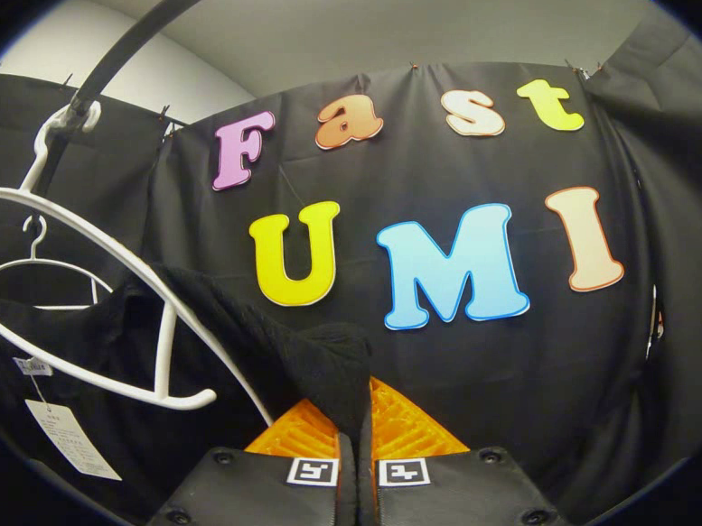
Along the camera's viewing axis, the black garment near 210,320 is 14.2 cm out.
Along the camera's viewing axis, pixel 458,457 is 6.6 cm out.
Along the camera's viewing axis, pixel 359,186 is 75.4 cm out.
